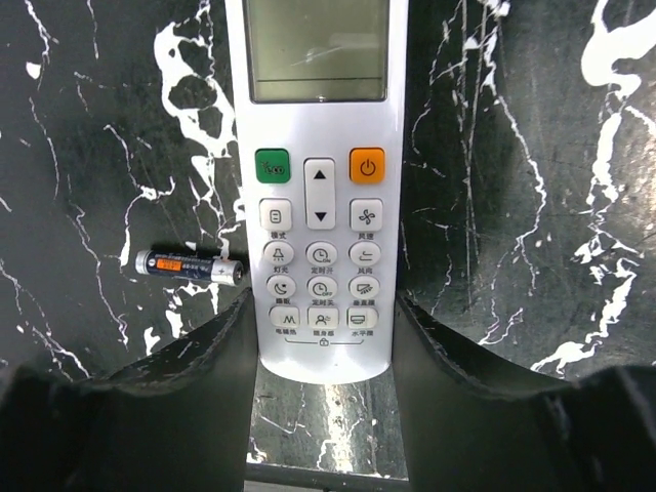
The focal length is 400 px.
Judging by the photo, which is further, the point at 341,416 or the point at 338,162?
the point at 341,416

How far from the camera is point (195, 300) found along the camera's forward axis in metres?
0.173

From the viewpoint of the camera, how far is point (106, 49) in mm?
135

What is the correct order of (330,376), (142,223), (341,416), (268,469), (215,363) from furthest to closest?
(268,469), (341,416), (142,223), (330,376), (215,363)

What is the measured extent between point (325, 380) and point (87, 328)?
0.128m

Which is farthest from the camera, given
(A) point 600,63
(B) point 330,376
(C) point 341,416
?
(C) point 341,416

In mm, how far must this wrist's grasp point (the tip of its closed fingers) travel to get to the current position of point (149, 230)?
79

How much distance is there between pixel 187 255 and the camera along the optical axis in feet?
0.522

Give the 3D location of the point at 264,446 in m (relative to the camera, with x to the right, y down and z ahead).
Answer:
(-0.034, 0.100, 0.203)

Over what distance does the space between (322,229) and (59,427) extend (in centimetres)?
8.6

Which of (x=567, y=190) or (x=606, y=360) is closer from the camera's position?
(x=567, y=190)

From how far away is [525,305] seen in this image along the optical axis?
14.2 cm

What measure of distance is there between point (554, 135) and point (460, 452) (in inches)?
3.79

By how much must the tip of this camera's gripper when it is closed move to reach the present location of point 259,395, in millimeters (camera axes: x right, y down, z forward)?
(-32, 49, 39)

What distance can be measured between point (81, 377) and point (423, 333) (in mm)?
196

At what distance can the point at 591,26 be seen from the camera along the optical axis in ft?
0.346

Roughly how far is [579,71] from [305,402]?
16.2 cm

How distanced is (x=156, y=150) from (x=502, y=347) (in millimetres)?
149

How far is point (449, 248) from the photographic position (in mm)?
139

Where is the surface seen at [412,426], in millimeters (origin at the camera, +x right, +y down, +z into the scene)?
(20, 45, 101)

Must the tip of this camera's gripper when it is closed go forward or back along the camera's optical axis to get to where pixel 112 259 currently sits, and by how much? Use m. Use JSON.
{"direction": "forward", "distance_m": 0.023}

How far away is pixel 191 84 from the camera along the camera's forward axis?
0.134 m

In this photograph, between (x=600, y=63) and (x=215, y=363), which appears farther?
(x=600, y=63)

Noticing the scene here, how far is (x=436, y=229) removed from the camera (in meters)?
0.137

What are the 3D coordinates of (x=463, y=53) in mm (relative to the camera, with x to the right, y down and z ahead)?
(38, -56, 114)

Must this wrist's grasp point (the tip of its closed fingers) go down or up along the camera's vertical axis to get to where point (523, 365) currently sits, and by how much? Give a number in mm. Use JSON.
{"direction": "down", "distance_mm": 25}

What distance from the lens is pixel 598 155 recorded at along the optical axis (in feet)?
0.386
